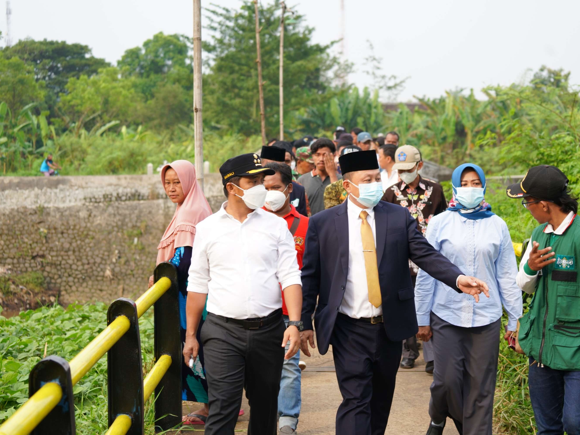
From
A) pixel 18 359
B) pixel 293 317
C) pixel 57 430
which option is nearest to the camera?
pixel 57 430

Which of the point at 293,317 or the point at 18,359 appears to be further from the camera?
the point at 18,359

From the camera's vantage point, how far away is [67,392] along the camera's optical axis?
2.15 metres

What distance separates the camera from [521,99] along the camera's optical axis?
36.6 ft

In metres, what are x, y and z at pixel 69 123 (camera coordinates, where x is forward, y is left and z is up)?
(28.63, 10.41, 4.46)

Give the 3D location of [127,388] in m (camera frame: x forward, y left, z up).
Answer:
(3.21, 0.86, -0.91)

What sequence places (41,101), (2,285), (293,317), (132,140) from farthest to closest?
(41,101) > (132,140) > (2,285) > (293,317)

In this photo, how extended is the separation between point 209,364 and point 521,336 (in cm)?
175

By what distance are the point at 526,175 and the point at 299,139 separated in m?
7.89

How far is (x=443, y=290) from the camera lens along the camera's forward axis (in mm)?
3801

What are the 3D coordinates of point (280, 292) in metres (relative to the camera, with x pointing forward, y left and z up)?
(3.43, 0.06, -0.43)

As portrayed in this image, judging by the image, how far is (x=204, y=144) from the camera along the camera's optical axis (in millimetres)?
24297

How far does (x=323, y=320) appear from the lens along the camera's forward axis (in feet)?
11.5

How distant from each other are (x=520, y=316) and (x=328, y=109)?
24.0m

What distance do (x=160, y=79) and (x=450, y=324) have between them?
1870 inches

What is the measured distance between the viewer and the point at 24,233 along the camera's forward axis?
16847 mm

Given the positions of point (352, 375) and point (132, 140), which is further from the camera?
point (132, 140)

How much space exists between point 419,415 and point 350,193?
6.44ft

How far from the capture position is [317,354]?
20.6 feet

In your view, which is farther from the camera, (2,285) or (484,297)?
(2,285)

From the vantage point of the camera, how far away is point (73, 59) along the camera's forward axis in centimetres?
4245

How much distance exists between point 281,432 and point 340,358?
928mm

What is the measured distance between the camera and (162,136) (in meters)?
27.0
